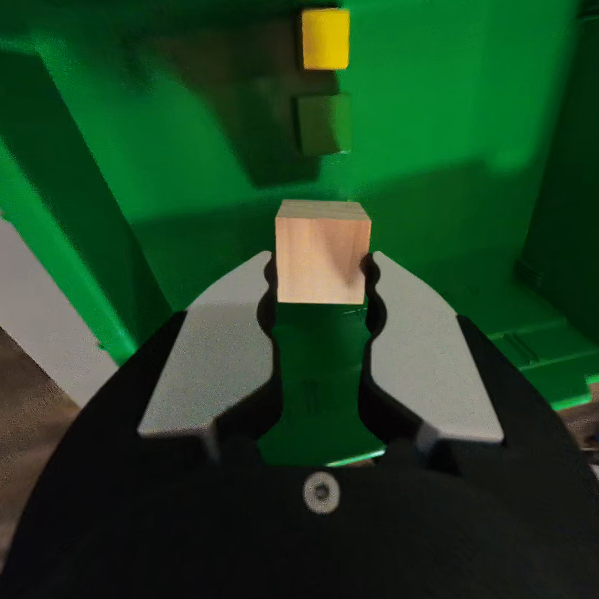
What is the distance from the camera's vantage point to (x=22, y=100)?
125mm

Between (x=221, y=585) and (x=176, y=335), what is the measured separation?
5.7 cm

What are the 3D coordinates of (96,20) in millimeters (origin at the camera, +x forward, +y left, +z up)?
(107, 69, 97)

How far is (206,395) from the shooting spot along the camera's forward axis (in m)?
0.07

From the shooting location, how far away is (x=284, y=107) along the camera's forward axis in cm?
15.5

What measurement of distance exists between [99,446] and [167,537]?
0.083 feet

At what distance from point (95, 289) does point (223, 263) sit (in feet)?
0.24

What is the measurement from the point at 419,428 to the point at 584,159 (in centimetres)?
20.1

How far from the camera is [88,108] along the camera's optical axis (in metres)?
0.15

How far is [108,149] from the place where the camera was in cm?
16.0

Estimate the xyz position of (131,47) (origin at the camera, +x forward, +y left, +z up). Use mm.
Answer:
(136, 73, 111)

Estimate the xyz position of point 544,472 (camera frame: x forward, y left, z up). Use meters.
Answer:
(0.057, -0.045, -0.031)

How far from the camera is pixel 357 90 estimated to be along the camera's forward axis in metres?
0.15

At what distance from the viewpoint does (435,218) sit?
0.665 ft

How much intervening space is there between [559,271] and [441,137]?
12.4cm

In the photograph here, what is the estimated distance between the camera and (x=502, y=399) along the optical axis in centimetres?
6.9

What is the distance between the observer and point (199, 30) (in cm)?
13.2

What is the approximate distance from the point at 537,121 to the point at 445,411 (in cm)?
20.0

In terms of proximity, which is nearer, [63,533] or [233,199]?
[63,533]
